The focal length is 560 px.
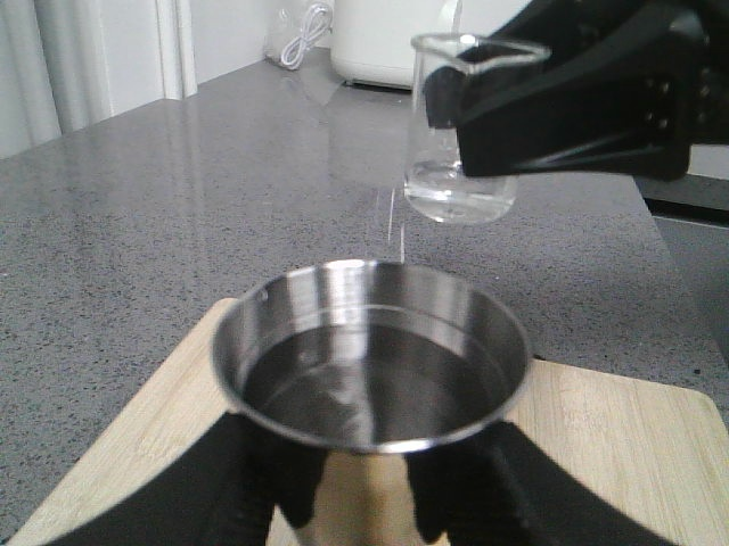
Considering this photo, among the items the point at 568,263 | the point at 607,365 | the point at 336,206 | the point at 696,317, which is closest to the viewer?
the point at 607,365

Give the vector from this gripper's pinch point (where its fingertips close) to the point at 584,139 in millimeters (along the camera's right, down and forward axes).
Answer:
(75, -71, 76)

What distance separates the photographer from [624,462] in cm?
25.1

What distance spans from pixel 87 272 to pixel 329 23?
88.1 centimetres

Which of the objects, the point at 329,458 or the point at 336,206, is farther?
the point at 336,206

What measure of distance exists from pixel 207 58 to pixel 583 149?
0.847 m

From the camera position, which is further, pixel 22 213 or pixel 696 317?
pixel 22 213

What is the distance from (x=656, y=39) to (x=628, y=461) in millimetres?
181

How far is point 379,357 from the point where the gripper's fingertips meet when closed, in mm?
14

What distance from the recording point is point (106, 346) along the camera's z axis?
32.3 cm

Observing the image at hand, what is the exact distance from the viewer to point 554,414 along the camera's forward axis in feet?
0.904

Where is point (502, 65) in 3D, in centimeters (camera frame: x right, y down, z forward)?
(4.6, -6.1, 18.7)

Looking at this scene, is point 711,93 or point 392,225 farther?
point 392,225

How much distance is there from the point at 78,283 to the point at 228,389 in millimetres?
341

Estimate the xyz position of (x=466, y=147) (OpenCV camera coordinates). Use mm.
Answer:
(35, -35, 193)

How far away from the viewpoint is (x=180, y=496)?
0.229 ft

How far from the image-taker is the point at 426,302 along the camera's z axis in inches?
4.16

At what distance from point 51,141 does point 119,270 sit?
0.997 ft

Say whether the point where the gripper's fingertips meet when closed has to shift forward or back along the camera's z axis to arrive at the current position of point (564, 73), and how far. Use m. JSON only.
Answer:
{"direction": "forward", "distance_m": 0.064}

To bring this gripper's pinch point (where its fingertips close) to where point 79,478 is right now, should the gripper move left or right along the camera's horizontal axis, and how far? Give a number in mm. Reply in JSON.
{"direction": "left", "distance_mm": 111}

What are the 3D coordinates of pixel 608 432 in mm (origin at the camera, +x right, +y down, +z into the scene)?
(115, 86, 267)

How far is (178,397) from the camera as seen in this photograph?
264 mm

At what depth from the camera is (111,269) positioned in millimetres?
397

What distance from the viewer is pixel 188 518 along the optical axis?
2.57 inches

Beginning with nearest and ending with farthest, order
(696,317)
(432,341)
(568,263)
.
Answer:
(432,341) < (696,317) < (568,263)

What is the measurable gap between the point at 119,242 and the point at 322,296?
1.210ft

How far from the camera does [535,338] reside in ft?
1.186
